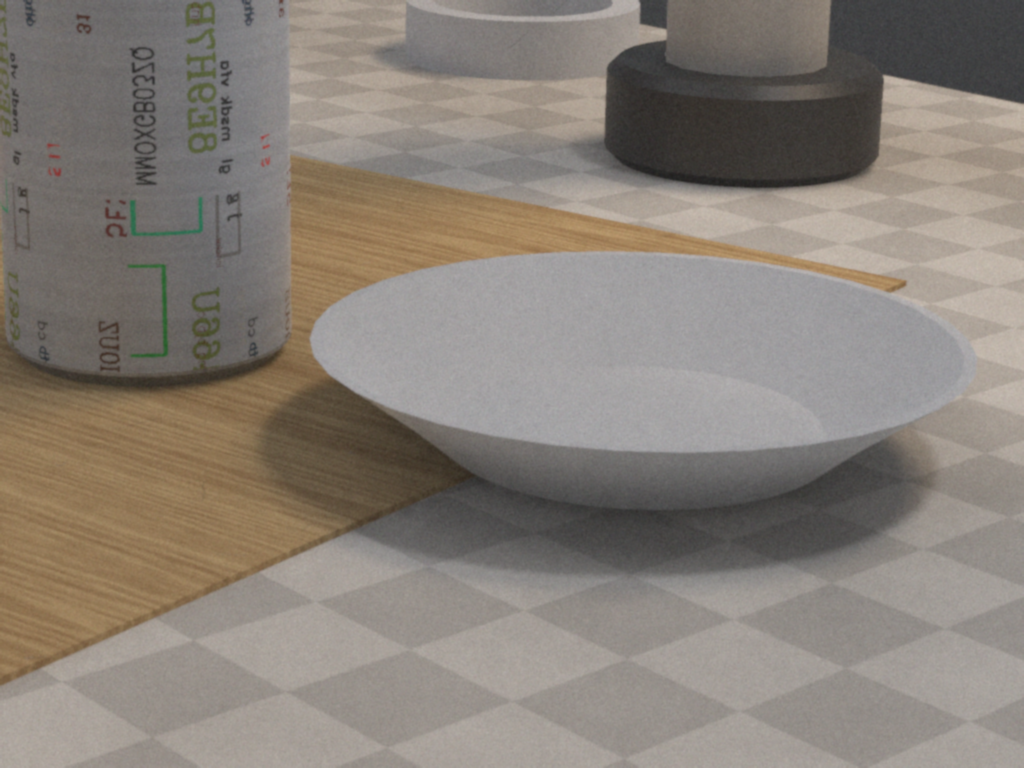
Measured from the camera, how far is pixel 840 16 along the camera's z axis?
5224mm

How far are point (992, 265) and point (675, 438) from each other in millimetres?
209

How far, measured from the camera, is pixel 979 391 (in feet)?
2.10

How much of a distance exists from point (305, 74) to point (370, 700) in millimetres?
583

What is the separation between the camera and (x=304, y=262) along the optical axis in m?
0.74

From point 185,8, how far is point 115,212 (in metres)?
0.05

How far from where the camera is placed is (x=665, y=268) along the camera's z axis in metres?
0.66

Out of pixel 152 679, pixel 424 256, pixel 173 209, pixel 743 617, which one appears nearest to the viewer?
pixel 152 679

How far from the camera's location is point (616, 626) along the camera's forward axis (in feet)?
1.62

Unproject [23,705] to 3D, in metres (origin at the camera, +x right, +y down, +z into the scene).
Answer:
(-0.089, 0.059, 0.455)

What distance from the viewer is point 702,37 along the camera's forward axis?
85.0cm

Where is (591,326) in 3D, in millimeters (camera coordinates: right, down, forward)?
(21, -15, 644)

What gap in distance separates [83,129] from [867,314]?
19.9cm

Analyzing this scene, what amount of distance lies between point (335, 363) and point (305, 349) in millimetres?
90

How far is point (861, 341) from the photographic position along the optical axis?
618mm

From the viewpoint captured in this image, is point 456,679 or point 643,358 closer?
point 456,679

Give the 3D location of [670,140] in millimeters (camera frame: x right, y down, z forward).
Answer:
(54, -83, 843)

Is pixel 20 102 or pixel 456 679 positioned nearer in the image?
pixel 456 679

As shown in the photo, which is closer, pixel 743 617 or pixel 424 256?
pixel 743 617

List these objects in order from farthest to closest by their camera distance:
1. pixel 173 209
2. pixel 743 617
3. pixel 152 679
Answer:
pixel 173 209
pixel 743 617
pixel 152 679

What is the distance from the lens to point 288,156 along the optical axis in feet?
2.09

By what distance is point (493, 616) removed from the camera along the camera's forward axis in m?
0.50

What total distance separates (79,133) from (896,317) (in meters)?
0.20
